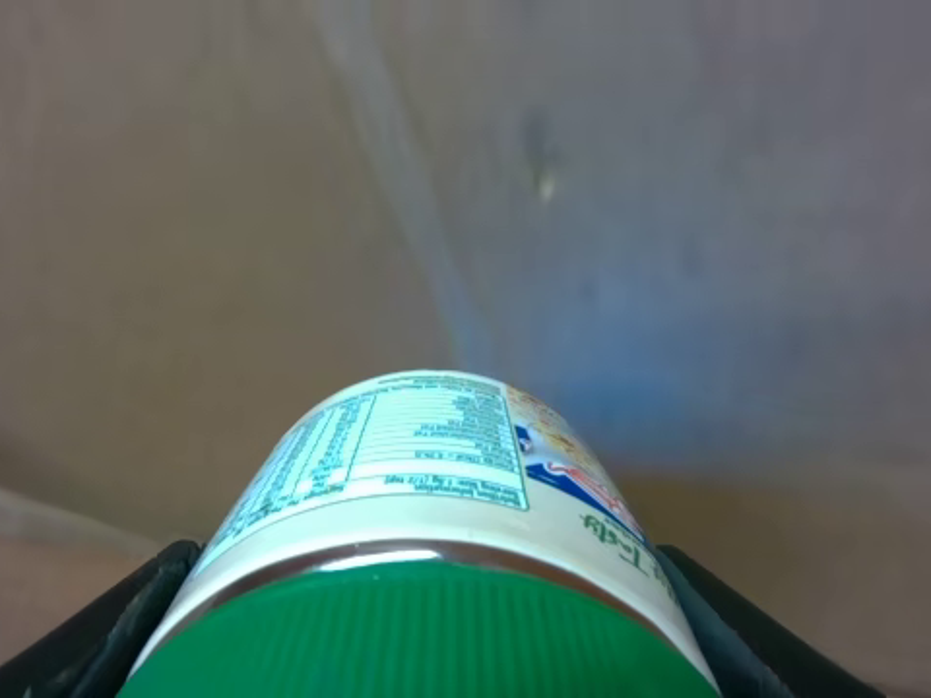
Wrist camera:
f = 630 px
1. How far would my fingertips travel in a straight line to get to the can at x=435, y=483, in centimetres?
approximately 2.6 centimetres
